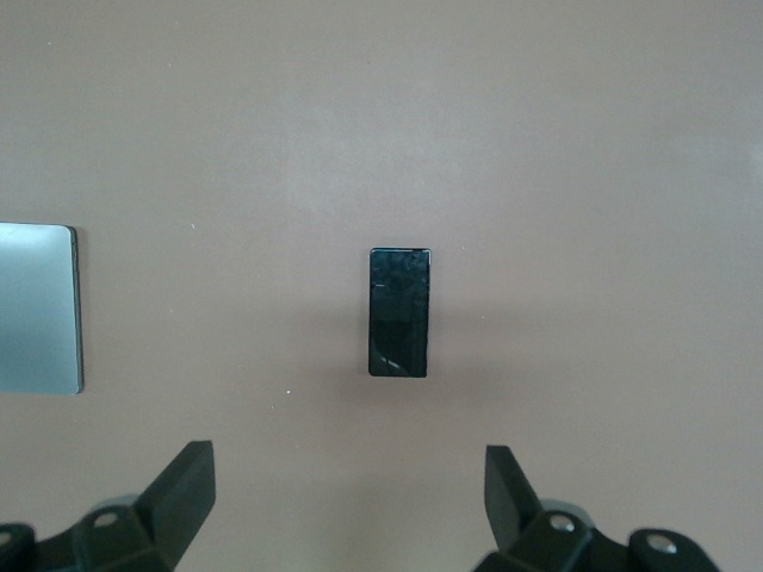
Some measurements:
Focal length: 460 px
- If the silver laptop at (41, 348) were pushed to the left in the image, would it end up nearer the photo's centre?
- no
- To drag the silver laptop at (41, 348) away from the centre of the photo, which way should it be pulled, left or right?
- left
